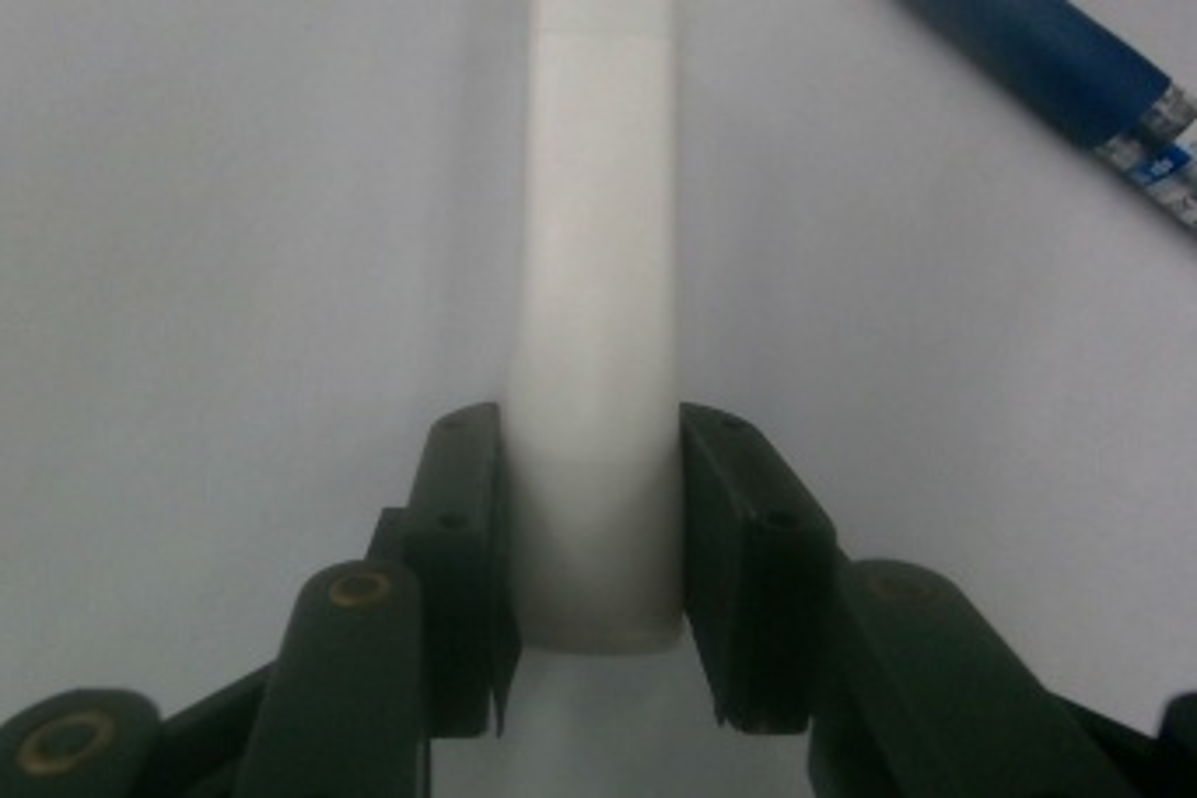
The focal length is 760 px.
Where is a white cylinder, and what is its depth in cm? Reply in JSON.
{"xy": [593, 393], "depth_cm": 7.8}
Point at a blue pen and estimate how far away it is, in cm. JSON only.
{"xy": [1100, 92], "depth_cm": 10.8}
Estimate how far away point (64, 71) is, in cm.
11.6
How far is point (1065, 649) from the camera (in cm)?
11.3
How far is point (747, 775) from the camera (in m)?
0.112
